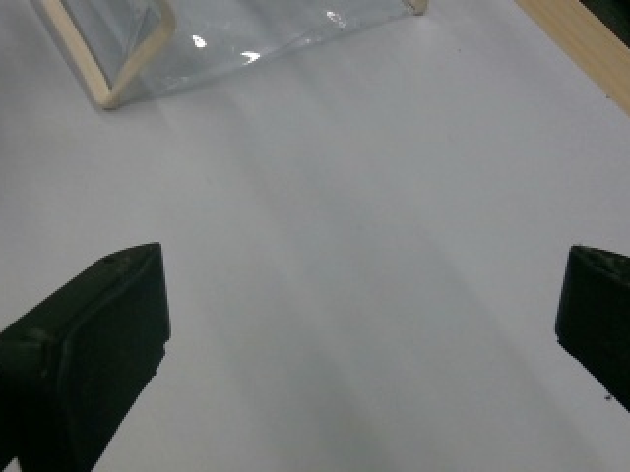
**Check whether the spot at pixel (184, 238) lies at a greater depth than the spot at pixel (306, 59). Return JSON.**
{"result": false}

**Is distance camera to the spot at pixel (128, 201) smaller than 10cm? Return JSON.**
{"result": false}

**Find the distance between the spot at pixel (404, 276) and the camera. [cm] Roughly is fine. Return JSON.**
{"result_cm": 24}

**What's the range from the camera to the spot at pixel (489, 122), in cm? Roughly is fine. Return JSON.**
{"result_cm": 29}

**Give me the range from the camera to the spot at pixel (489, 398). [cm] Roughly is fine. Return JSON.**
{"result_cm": 22}

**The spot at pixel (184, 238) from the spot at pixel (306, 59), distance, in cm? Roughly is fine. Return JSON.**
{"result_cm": 15}

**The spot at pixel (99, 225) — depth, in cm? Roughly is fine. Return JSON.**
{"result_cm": 23}

